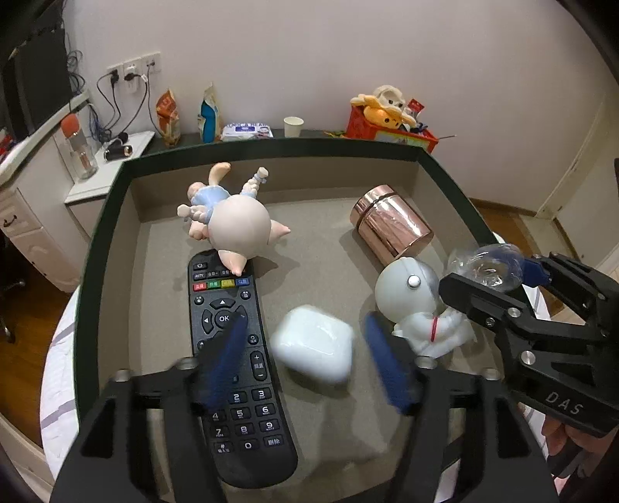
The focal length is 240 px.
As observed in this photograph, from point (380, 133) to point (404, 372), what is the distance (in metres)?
0.854

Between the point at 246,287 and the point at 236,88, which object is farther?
the point at 236,88

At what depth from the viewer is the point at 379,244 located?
0.167 meters

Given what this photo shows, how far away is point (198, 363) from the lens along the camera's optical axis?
0.240 feet

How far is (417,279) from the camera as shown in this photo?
0.123 metres

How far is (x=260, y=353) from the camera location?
0.391ft

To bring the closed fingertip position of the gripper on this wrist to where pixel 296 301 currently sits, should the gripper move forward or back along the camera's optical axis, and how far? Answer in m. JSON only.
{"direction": "forward", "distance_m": 0.025}

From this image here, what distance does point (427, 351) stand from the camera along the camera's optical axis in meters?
0.108

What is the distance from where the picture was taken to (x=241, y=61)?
0.637 meters

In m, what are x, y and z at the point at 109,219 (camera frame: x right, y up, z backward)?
(-0.129, 0.023, -0.118)

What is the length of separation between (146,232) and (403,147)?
0.813ft

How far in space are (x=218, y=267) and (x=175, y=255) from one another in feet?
0.147

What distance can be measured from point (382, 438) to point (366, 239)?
14.4cm

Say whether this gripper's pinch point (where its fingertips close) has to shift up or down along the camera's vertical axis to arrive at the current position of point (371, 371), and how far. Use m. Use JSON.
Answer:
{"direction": "down", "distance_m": 0.040}

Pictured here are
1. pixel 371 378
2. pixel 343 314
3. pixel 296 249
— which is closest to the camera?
pixel 371 378

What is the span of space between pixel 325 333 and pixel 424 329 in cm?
5.5

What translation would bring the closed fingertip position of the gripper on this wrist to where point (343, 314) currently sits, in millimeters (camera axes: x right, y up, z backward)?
(27, -6, -25)

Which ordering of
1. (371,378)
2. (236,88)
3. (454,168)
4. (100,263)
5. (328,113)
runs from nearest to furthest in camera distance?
(100,263) → (371,378) → (236,88) → (328,113) → (454,168)

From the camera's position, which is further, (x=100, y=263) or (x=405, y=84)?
(x=405, y=84)

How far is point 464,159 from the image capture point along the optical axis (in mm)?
1158

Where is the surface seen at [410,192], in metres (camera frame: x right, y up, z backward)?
(0.116, 0.067, -0.236)

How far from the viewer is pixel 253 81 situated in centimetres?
72.1

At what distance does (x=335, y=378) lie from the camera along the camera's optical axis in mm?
115

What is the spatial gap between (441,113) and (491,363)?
121.9cm

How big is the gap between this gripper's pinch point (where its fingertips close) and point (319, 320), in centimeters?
1.0

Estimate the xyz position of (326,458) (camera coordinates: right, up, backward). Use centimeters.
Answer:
(1.3, -11.8, -9.9)
